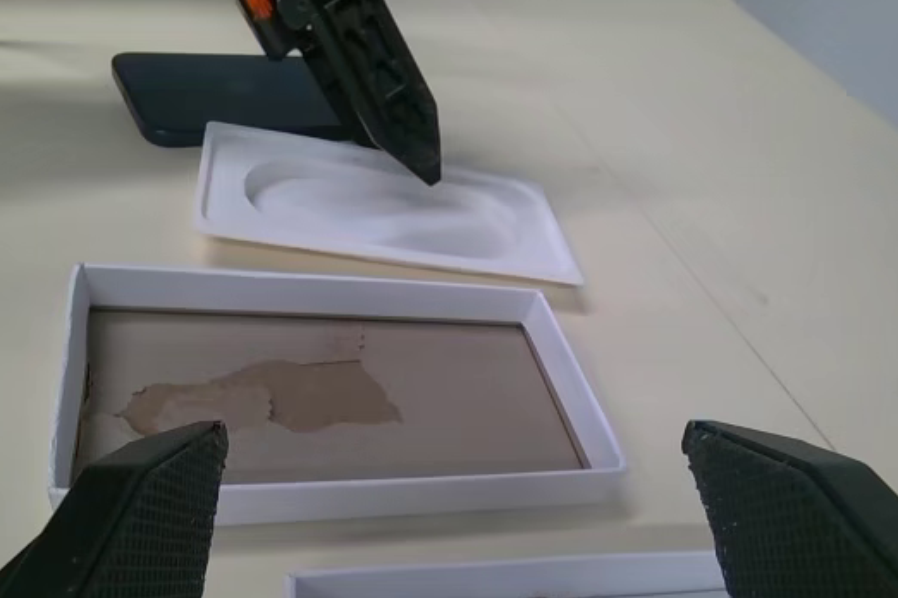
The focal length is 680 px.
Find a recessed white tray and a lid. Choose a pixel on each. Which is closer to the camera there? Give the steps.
Recessed white tray: pixel (274, 188), depth ≈ 31.0 cm
Lid: pixel (840, 579), depth ≈ 6.7 cm
Compare the depths: 6.7 < 31.0
Closer to the camera: lid
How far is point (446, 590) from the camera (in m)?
0.189
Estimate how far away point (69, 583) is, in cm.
6.1
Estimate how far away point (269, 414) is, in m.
0.225
